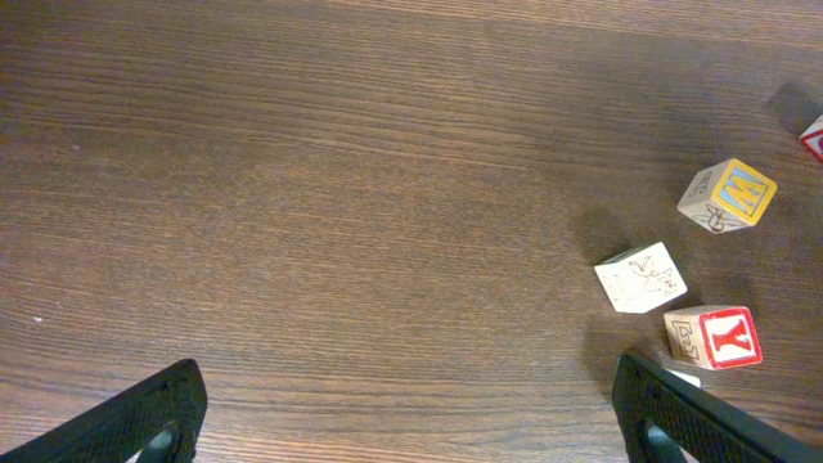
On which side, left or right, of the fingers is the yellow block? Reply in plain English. That's right.
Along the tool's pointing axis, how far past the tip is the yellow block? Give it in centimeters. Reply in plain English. 15.5 centimetres.
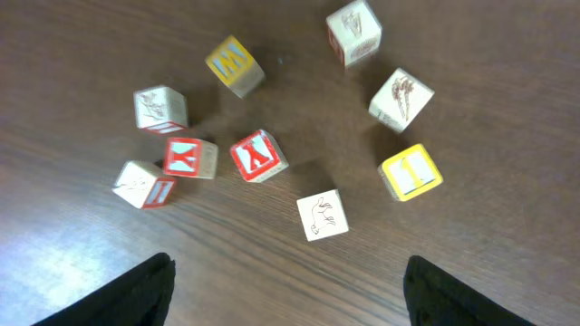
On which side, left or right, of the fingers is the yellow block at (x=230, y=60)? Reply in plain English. That's left.
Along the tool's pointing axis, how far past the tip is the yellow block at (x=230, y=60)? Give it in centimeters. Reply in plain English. 17.5 centimetres.
